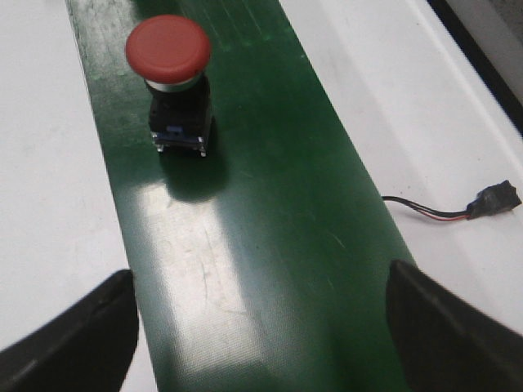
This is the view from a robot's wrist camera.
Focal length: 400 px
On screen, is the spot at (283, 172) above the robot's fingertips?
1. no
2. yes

2. yes

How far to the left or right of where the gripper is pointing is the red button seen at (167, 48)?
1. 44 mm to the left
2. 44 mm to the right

1. 44 mm to the left

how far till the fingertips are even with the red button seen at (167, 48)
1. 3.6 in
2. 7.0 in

1. 3.6 in

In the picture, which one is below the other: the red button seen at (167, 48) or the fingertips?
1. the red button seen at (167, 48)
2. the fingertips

2. the fingertips

